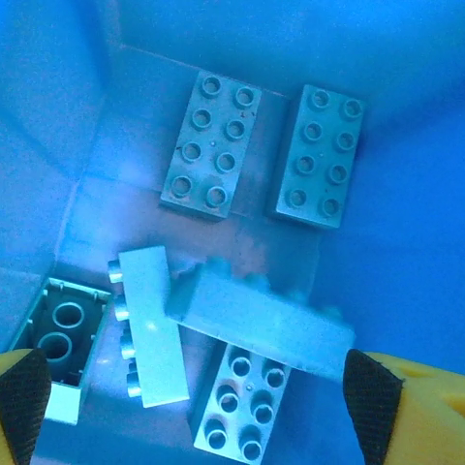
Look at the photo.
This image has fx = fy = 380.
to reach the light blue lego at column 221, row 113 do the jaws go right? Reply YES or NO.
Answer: YES.
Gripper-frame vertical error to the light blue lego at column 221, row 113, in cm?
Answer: Up by 4.2 centimeters.
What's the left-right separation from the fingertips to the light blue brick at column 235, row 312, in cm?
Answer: Right by 1.4 centimeters.
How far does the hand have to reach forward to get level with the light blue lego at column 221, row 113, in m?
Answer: ~0.113 meters.
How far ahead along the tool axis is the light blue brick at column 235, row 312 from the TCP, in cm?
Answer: ~3.9 centimeters.
